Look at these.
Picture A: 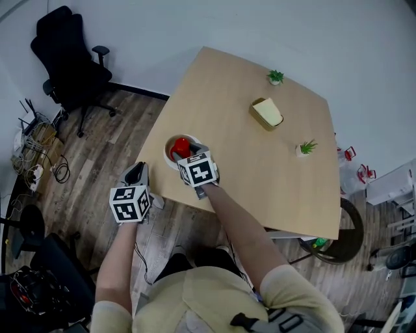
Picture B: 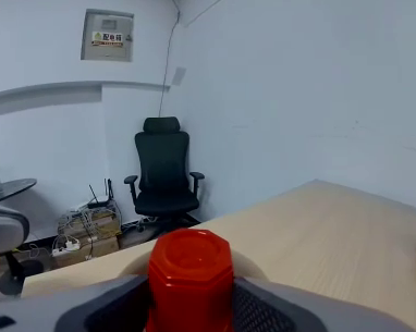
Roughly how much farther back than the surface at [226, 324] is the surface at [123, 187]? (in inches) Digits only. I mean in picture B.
56.3
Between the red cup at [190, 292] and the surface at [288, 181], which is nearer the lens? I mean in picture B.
red cup at [190, 292]
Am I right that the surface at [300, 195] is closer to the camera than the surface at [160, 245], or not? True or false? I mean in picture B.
False.
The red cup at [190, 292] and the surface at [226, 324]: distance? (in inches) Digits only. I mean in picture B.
1.6
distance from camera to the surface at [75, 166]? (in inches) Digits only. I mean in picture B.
48.8
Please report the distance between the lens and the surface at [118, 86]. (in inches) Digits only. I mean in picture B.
54.8
